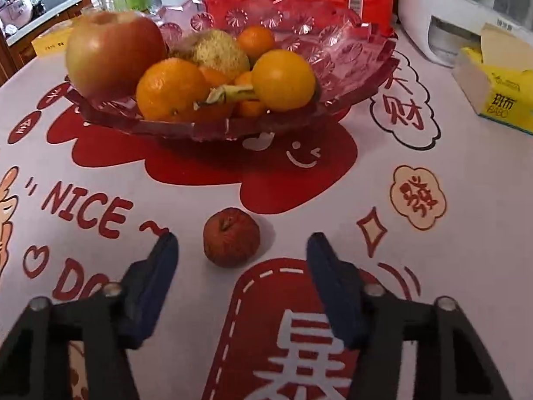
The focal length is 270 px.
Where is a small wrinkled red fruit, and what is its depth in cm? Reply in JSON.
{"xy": [231, 237], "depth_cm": 12.9}
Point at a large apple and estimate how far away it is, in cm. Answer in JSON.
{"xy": [113, 53], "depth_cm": 12.5}
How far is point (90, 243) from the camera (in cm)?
15.6
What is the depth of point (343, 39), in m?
0.23
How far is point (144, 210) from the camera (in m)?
0.17
